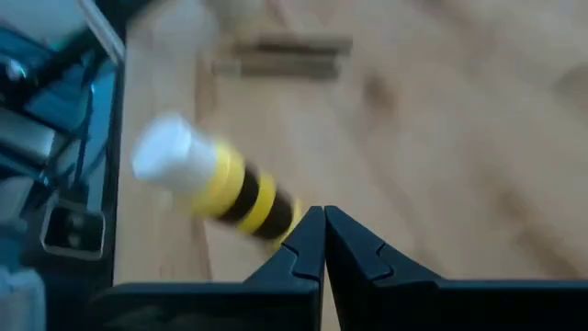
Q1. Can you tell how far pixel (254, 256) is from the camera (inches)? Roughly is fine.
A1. The camera is 8in from pixel (254, 256).

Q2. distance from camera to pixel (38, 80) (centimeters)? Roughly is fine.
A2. About 55cm.

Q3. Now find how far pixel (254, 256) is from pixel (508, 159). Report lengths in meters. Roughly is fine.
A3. Straight line: 0.16m.

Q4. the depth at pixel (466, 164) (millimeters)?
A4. About 161mm.

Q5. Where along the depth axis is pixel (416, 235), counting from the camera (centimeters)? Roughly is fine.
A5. Its depth is about 16cm.

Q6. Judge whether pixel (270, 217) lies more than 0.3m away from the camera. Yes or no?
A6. No

